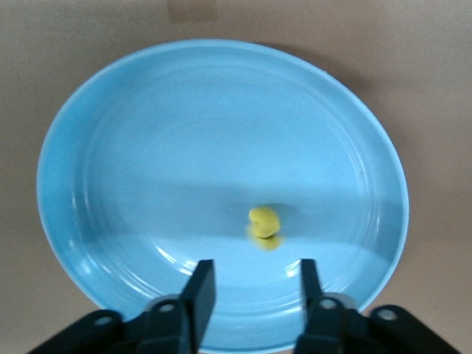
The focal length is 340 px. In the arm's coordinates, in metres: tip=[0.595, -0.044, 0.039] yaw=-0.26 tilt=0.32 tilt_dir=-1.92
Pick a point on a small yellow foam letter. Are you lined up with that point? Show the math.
Small yellow foam letter: pixel (264, 226)
Spot straight below the gripper: (262, 231)
Gap right in the image ≈ 0.001 m
Gap up in the image ≈ 0.003 m
Image right, in the arm's axes = (cos(yaw), sin(yaw)) = (cos(-0.26), sin(-0.26)) = (0.966, -0.257)
Image up, in the arm's axes = (-sin(yaw), cos(yaw)) = (0.257, 0.966)
Move = gap right * image right + gap up * image up = 0.001 * (0.966, -0.257) + 0.003 * (0.257, 0.966) = (0.002, 0.003) m
Goal = tip + move = (0.595, -0.044) + (0.002, 0.003) = (0.597, -0.041) m
Length of the move = sqrt(0.002^2 + 0.003^2) = 0.004 m
Lined up (within 0.02 m)? 0.004 < 0.02, so yes
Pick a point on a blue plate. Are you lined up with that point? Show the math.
Blue plate: pixel (129, 156)
Spot straight below the gripper: (262, 231)
Gap right in the image ≈ -0.072 m
Gap up in the image ≈ 0.048 m
Image right, in the arm's axes = (cos(yaw), sin(yaw)) = (cos(-0.26), sin(-0.26)) = (0.966, -0.257)
Image up, in the arm's axes = (-sin(yaw), cos(yaw)) = (0.257, 0.966)
Move = gap right * image right + gap up * image up = -0.072 * (0.966, -0.257) + 0.048 * (0.257, 0.966) = (-0.057, 0.065) m
Goal = tip + move = (0.595, -0.044) + (-0.057, 0.065) = (0.538, 0.021) m
Length of the move = sqrt((-0.057)^2 + 0.065^2) = 0.086 m
Lined up (within 0.02 m)? 0.086 >= 0.02, so no
